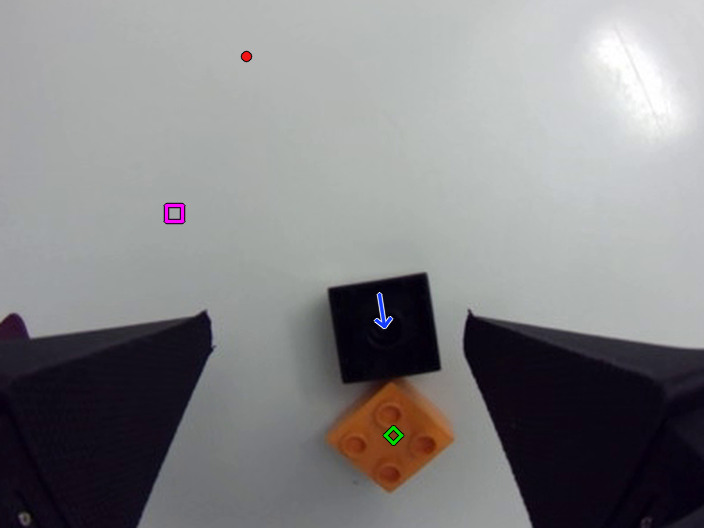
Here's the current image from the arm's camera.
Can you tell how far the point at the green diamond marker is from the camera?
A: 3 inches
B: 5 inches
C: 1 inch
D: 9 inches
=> B: 5 inches
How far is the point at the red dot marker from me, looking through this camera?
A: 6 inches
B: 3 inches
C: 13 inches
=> A: 6 inches
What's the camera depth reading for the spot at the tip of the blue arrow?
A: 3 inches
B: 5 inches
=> B: 5 inches
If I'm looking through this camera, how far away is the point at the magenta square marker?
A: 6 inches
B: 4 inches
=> A: 6 inches
